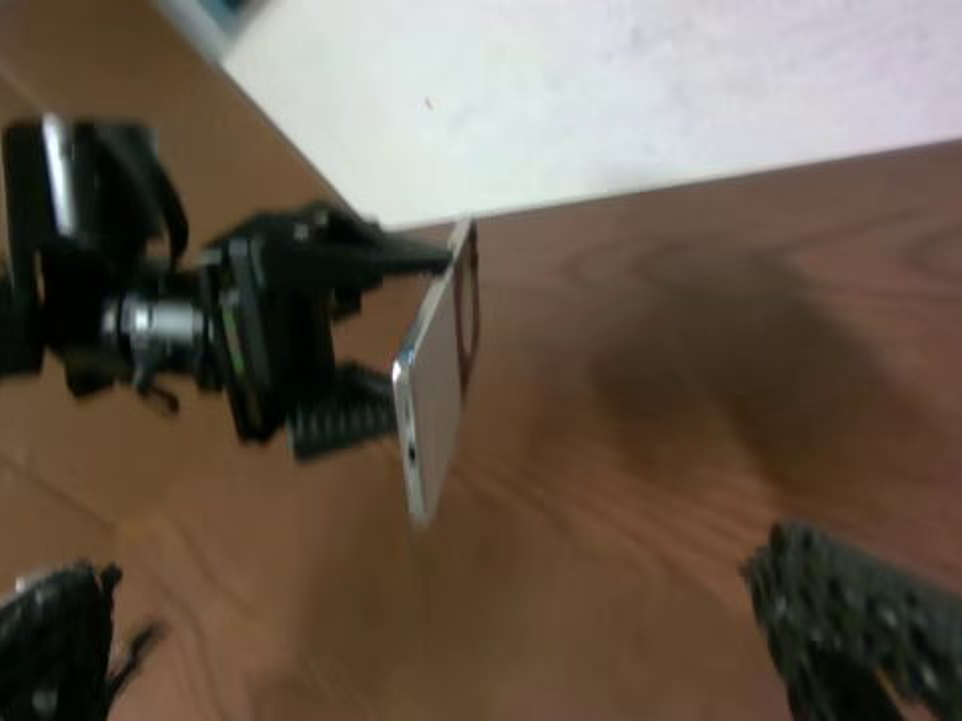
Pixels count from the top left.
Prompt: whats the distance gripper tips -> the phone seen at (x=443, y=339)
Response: roughly 17.3 centimetres

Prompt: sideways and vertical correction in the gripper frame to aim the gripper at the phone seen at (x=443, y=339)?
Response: right 1.3 centimetres, then down 3.1 centimetres

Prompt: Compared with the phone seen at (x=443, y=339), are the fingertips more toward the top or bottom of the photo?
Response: bottom

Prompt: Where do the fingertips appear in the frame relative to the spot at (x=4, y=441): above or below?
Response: below

